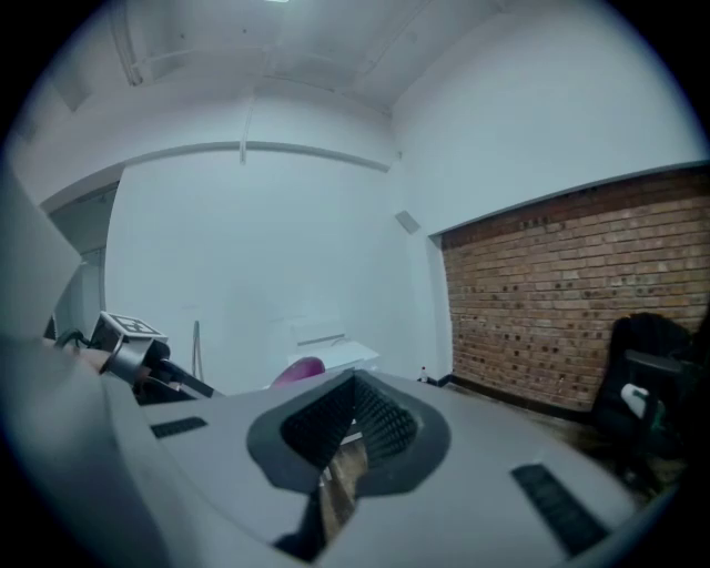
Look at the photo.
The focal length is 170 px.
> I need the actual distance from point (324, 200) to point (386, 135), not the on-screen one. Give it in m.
I'd say 1.171 m.
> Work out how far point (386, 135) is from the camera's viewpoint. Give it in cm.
142.7 cm, roughly.
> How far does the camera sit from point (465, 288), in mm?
About 1250 mm.
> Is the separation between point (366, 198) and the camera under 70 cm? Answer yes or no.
no
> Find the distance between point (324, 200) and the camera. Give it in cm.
113.6 cm, roughly.
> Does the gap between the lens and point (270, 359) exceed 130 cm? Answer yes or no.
no
